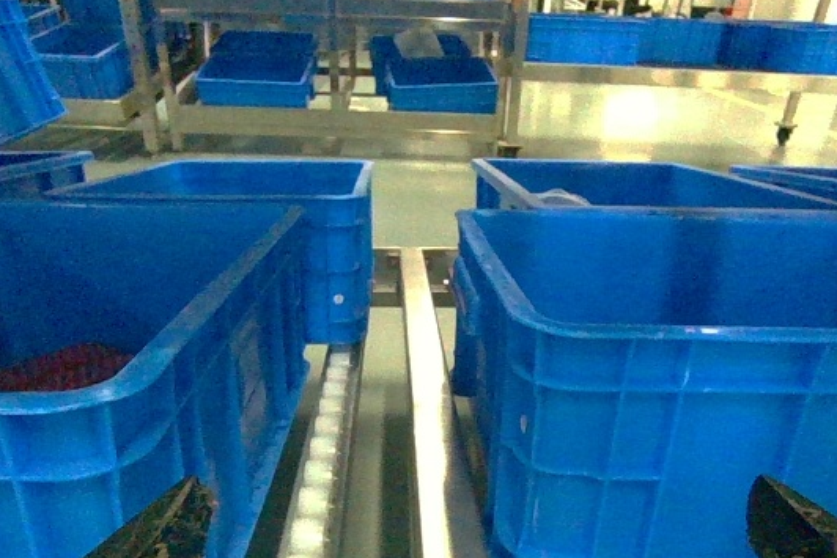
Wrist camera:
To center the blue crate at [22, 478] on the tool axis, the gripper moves 147 millimeters left and 74 millimeters down.
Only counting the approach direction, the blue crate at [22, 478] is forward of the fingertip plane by 92 millimeters.
